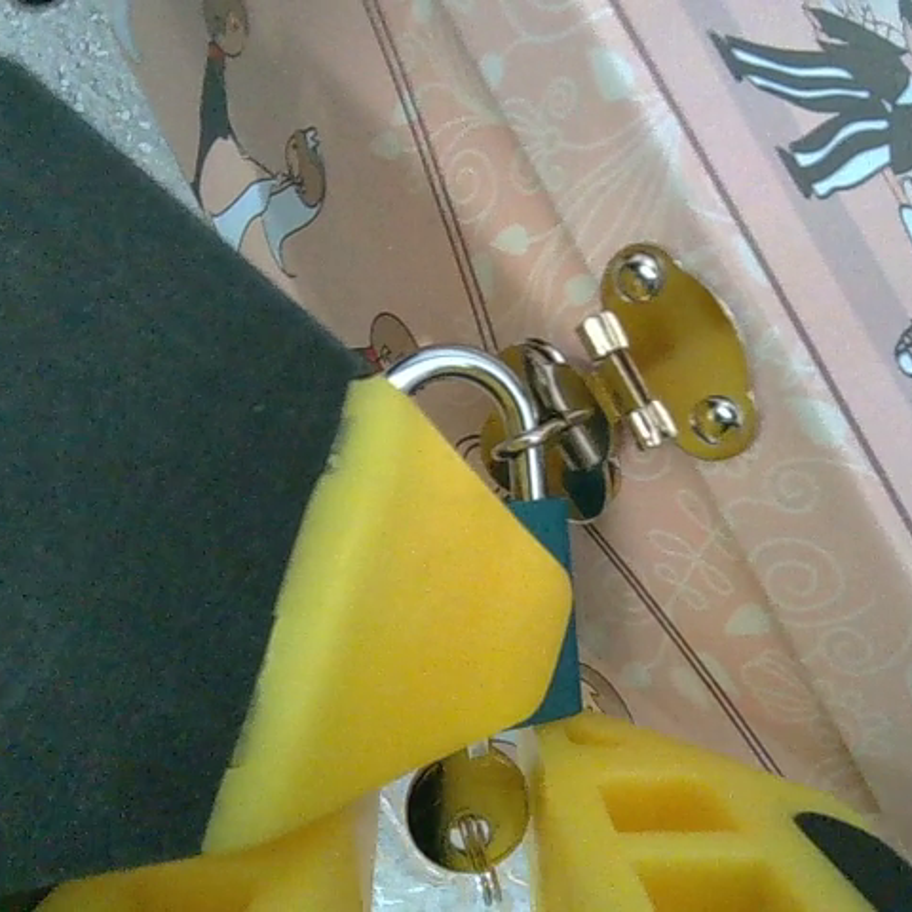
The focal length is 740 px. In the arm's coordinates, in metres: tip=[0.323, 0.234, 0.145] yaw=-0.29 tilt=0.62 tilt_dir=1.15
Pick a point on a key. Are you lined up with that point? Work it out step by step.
Key: pixel (468, 817)
Going straight down, the gripper lands at: (449, 737)
Offset right in the picture ≈ 0.001 m
Offset up in the picture ≈ -0.006 m
Picture right, in the arm's axes = (cos(yaw), sin(yaw)) = (cos(-0.29), sin(-0.29)) = (0.958, -0.286)
Picture up, in the arm's axes = (-sin(yaw), cos(yaw)) = (0.286, 0.958)
Move = offset right · picture right + offset up · picture up = 0.001 · (0.958, -0.286) + (-0.006) · (0.286, 0.958) = (-0.001, -0.006) m
Goal = tip + move = (0.323, 0.234) + (-0.001, -0.006) = (0.322, 0.228) m
Distance to move = √((-0.001)² + (-0.006)²) = 0.006 m
Lined up (within 0.02 m)? 0.006 < 0.02, so yes
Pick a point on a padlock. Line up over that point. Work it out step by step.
Padlock: pixel (557, 692)
Going straight down, the gripper lands at: (449, 737)
Offset right in the picture ≈ 0.010 m
Offset up in the picture ≈ 0.007 m
Picture right, in the arm's axes = (cos(yaw), sin(yaw)) = (cos(-0.29), sin(-0.29)) = (0.958, -0.286)
Picture up, in the arm's axes = (-sin(yaw), cos(yaw)) = (0.286, 0.958)
Move = offset right · picture right + offset up · picture up = 0.010 · (0.958, -0.286) + 0.007 · (0.286, 0.958) = (0.012, 0.004) m
Goal = tip + move = (0.323, 0.234) + (0.012, 0.004) = (0.335, 0.238) m
Distance to move = √(0.012² + 0.004²) = 0.013 m
Lined up before moving (within 0.02 m)? 0.013 < 0.02, so yes
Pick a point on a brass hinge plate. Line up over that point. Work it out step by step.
Brass hinge plate: pixel (677, 371)
Going straight down, the gripper lands at: (449, 737)
Offset right in the picture ≈ 0.028 m
Offset up in the picture ≈ 0.044 m
Picture right, in the arm's axes = (cos(yaw), sin(yaw)) = (cos(-0.29), sin(-0.29)) = (0.958, -0.286)
Picture up, in the arm's axes = (-sin(yaw), cos(yaw)) = (0.286, 0.958)
Move = offset right · picture right + offset up · picture up = 0.028 · (0.958, -0.286) + 0.044 · (0.286, 0.958) = (0.039, 0.034) m
Goal = tip + move = (0.323, 0.234) + (0.039, 0.034) = (0.362, 0.268) m
Distance to move = √(0.039² + 0.034²) = 0.052 m
Lined up before moving (within 0.02 m)? 0.052 ≥ 0.02, so no
